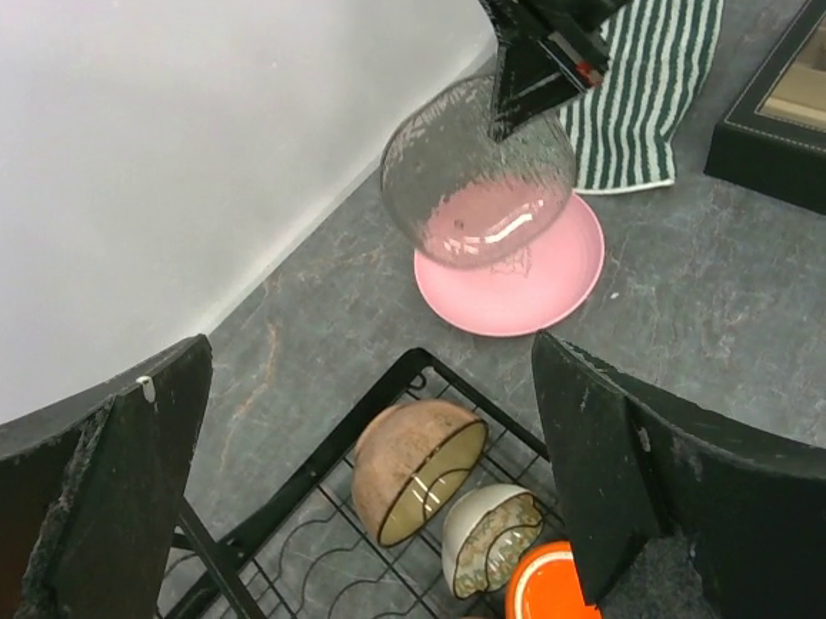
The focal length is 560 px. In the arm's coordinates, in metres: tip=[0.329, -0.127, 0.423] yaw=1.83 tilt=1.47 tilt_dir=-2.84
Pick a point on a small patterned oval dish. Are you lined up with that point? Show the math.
Small patterned oval dish: at (493, 522)
Going straight down, the gripper lands at: (542, 547)
Error right in the image ≈ -0.028 m
Error up in the image ≈ 0.012 m
Image right, in the arm's axes = (cos(yaw), sin(yaw)) = (cos(1.83), sin(1.83)) = (-0.256, 0.967)
Image up, in the arm's axes = (-sin(yaw), cos(yaw)) = (-0.967, -0.256)
Move = error right · image right + error up · image up = -0.028 · (-0.256, 0.967) + 0.012 · (-0.967, -0.256) = (-0.004, -0.030) m
New position = tip + move = (0.329, -0.127) + (-0.004, -0.030) = (0.325, -0.157) m
Length of the move = √((-0.004)² + (-0.030)²) = 0.030 m
Lined up (within 0.02 m)? 0.030 ≥ 0.02, so no
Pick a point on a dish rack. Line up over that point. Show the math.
Dish rack: at (303, 561)
Going straight down, the gripper lands at: (542, 547)
Error right in the image ≈ -0.215 m
Error up in the image ≈ -0.002 m
Image right, in the arm's axes = (cos(yaw), sin(yaw)) = (cos(1.83), sin(1.83)) = (-0.256, 0.967)
Image up, in the arm's axes = (-sin(yaw), cos(yaw)) = (-0.967, -0.256)
Move = error right · image right + error up · image up = -0.215 · (-0.256, 0.967) + (-0.002) · (-0.967, -0.256) = (0.057, -0.207) m
New position = tip + move = (0.329, -0.127) + (0.057, -0.207) = (0.386, -0.334) m
Length of the move = √(0.057² + (-0.207)²) = 0.215 m
Lined up to begin with (within 0.02 m)? 0.215 ≥ 0.02, so no
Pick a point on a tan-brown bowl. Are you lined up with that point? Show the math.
Tan-brown bowl: at (418, 451)
Going straight down, the gripper lands at: (542, 547)
Error right in the image ≈ -0.067 m
Error up in the image ≈ 0.053 m
Image right, in the arm's axes = (cos(yaw), sin(yaw)) = (cos(1.83), sin(1.83)) = (-0.256, 0.967)
Image up, in the arm's axes = (-sin(yaw), cos(yaw)) = (-0.967, -0.256)
Move = error right · image right + error up · image up = -0.067 · (-0.256, 0.967) + 0.053 · (-0.967, -0.256) = (-0.034, -0.078) m
New position = tip + move = (0.329, -0.127) + (-0.034, -0.078) = (0.295, -0.205) m
Length of the move = √((-0.034)² + (-0.078)²) = 0.085 m
Lined up (within 0.02 m)? 0.085 ≥ 0.02, so no
